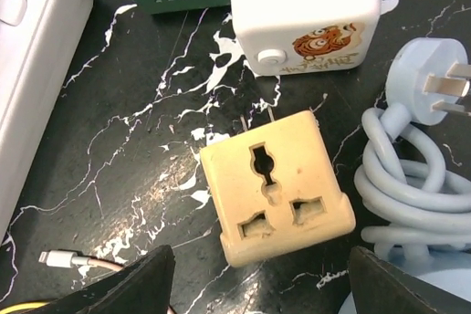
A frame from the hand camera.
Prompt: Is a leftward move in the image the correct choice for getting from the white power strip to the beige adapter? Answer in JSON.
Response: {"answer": "no"}

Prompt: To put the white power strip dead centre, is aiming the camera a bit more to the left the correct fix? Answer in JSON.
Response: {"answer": "yes"}

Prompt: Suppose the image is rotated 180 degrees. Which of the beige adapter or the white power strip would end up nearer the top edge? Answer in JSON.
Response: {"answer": "the beige adapter"}

